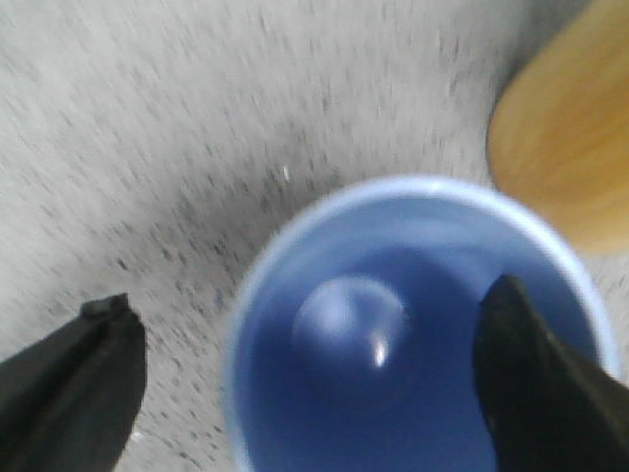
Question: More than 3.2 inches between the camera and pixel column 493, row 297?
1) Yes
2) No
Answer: 1)

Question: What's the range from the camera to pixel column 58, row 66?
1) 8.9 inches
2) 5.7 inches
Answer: 1)

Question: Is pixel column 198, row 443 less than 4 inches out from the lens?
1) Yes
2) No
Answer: 2)

